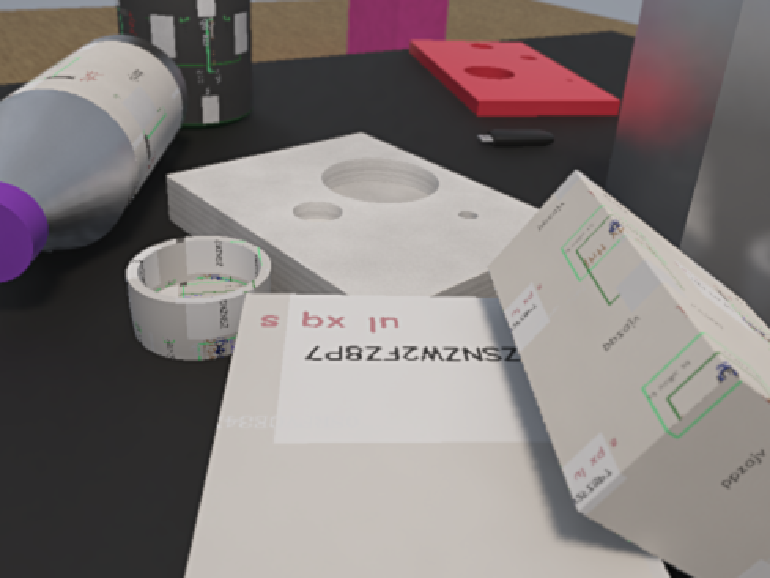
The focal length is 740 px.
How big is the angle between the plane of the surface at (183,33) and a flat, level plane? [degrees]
90°
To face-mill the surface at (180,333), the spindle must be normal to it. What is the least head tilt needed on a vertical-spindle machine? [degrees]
88°
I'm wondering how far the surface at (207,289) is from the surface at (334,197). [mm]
67 millimetres
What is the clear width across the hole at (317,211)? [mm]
20 millimetres
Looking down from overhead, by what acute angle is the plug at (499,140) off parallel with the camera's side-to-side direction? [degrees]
13°
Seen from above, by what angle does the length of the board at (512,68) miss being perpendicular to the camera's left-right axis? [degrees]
15°
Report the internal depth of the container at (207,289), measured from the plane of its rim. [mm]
16 millimetres
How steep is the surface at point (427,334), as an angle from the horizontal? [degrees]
0°
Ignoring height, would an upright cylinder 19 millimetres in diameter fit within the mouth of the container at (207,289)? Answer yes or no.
yes
